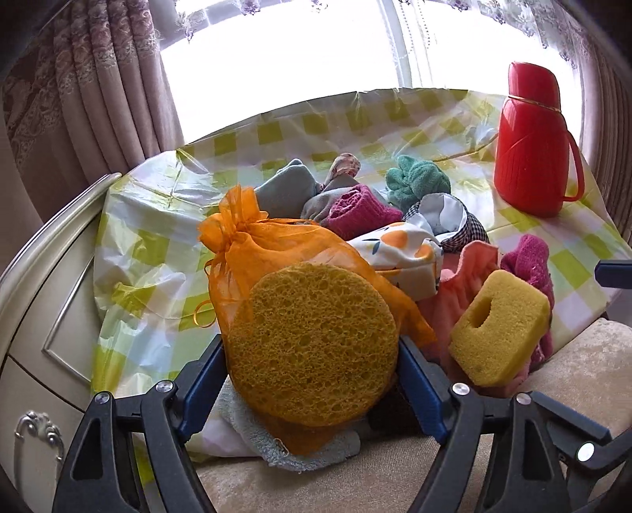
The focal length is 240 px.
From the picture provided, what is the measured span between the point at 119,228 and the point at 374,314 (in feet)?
1.20

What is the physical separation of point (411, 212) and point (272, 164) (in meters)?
0.37

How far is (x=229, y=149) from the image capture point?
50.3 centimetres

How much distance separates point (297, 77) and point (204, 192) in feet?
1.40

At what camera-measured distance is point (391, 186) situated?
0.30m

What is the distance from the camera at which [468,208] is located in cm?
28.8

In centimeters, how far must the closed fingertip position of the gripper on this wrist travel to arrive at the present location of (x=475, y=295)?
13.1

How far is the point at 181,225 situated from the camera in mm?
364

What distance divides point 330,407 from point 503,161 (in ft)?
1.29

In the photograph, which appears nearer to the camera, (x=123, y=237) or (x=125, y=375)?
(x=125, y=375)

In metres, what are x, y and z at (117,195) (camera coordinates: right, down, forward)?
(-0.311, -0.123, 0.285)

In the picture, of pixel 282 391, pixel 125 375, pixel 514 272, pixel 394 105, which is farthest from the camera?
pixel 394 105

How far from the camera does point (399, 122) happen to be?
0.49 m

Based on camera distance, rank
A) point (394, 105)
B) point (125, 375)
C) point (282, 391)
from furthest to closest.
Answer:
point (394, 105)
point (125, 375)
point (282, 391)

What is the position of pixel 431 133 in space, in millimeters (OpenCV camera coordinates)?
(286, -329, 459)

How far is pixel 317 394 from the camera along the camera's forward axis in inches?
3.75

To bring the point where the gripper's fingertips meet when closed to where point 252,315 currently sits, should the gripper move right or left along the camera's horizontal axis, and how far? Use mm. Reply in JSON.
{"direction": "left", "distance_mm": 26}

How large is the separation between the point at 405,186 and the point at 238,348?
10.50 inches

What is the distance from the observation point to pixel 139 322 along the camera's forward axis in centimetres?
23.2

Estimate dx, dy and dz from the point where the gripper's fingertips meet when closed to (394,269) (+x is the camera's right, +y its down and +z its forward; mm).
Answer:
(49, -36, 8)

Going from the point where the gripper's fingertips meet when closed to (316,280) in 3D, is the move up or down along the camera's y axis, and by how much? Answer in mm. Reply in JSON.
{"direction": "up", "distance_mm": 31}

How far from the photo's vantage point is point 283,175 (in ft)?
0.99

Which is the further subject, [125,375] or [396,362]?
[125,375]

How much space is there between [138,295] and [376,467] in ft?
0.99

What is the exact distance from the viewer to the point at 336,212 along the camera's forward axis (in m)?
0.23

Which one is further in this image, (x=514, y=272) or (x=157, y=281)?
(x=157, y=281)

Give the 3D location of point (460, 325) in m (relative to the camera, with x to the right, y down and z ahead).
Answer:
(0.099, 0.036, 0.137)
